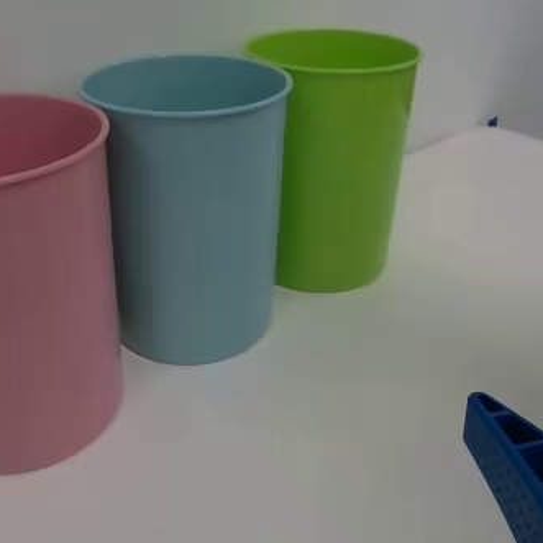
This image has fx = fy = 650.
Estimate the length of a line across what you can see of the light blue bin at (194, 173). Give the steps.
Actual size ≈ 26.6 cm
Edge pixels: (175, 363), (187, 56)
Apparent size = sqrt((187 - 175)^2 + (363 - 56)^2) = 307 px
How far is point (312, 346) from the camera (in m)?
0.56
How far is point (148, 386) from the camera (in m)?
0.52
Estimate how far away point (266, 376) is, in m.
0.53
